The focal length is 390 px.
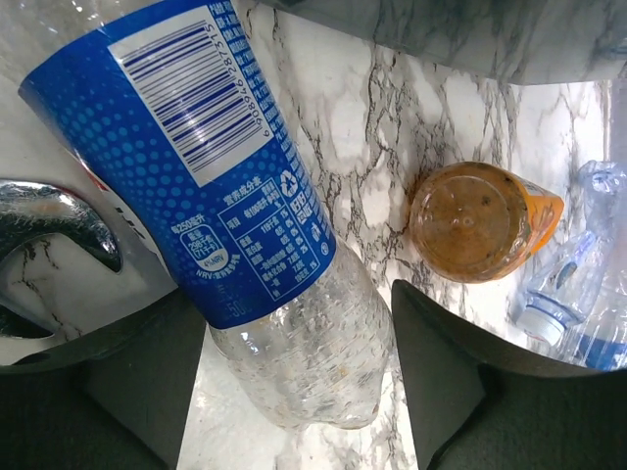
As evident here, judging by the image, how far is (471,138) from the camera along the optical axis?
0.255 m

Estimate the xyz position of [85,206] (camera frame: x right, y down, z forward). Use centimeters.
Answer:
(-7.3, -1.1, 12.1)

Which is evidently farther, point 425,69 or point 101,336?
point 425,69

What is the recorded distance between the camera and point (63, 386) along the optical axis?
0.204ft

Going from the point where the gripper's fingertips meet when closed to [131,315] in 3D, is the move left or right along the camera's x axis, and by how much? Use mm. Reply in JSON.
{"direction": "left", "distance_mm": 44}

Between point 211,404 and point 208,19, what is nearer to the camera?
point 208,19

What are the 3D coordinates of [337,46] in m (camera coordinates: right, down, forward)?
(0.010, -0.090, 0.178)

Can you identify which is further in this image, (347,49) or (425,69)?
(425,69)

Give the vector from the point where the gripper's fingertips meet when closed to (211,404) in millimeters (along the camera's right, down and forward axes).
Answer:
(-39, 52, 15)

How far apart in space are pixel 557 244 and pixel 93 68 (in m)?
0.403

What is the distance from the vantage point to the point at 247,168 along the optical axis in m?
0.096

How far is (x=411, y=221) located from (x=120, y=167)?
160mm

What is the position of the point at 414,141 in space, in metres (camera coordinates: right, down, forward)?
(0.056, -0.056, 0.220)

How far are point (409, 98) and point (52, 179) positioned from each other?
0.175 metres

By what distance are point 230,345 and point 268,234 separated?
1.56 inches

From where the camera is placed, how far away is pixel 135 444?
87mm

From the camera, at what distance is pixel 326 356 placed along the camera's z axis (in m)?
0.125

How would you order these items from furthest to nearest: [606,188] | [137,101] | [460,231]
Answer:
[606,188] > [460,231] > [137,101]

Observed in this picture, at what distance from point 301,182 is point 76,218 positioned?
0.072m

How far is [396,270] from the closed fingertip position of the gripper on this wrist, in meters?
0.093

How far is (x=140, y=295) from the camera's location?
0.460ft

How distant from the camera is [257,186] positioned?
0.324 ft

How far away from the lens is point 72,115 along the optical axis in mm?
84

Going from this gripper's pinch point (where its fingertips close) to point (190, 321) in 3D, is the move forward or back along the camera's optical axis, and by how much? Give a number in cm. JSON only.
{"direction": "back", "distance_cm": 2.4}

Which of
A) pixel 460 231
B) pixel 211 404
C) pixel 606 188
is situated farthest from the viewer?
pixel 606 188

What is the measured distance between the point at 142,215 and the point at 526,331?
321 mm

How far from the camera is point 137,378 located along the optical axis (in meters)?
0.088
